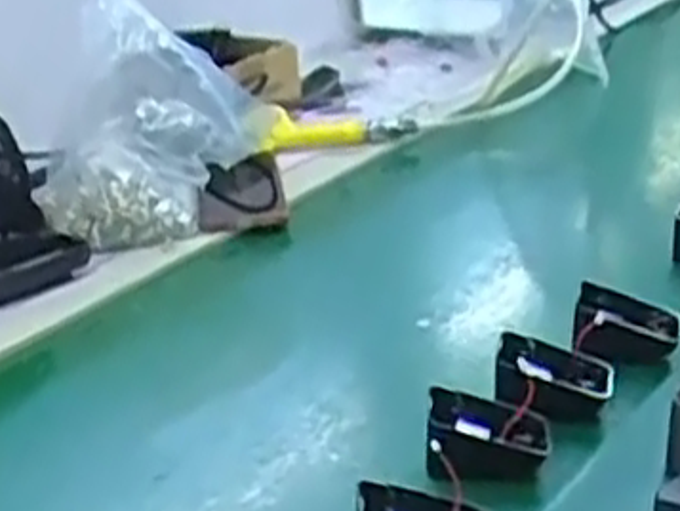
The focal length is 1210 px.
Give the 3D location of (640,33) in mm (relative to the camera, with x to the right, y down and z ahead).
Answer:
(391, -289, 1598)

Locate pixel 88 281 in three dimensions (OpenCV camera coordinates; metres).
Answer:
(-0.200, 0.020, 0.954)

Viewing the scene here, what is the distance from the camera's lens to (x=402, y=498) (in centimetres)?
60.8

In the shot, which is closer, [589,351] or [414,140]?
[589,351]

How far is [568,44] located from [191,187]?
577mm

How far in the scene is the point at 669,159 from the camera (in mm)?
1186

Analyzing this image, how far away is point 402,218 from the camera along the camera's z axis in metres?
1.17

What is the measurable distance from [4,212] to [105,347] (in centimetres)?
18.6

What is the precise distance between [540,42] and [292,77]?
327 mm

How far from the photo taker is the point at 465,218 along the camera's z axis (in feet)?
3.88

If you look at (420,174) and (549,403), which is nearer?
(549,403)

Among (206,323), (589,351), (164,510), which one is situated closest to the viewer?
(164,510)

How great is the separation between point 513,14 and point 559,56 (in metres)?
0.11

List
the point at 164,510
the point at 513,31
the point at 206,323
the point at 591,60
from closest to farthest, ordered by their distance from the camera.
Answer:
the point at 164,510
the point at 206,323
the point at 591,60
the point at 513,31

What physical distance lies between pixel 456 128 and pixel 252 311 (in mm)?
348

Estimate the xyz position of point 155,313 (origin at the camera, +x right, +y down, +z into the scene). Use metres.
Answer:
(-0.148, 0.047, 0.964)

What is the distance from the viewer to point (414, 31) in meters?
1.58

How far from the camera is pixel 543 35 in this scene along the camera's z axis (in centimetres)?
143.3

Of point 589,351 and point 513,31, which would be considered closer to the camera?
point 589,351

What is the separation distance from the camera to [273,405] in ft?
2.50

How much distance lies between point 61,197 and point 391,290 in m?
0.32

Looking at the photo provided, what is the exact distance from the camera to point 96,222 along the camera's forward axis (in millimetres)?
1000

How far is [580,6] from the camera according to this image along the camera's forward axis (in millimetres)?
1375
